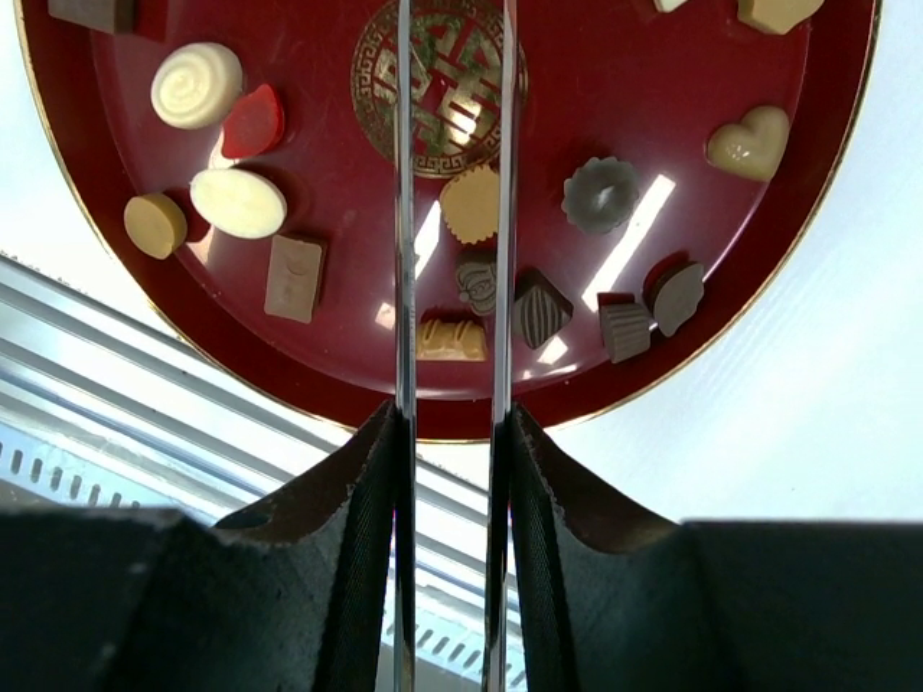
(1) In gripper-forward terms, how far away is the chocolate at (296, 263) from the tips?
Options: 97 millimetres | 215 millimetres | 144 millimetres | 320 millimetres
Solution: 97 millimetres
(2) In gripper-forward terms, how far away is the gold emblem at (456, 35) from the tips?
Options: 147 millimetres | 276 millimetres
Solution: 147 millimetres
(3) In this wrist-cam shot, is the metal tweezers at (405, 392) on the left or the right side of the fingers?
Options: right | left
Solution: left
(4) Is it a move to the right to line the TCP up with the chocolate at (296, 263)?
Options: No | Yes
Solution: No
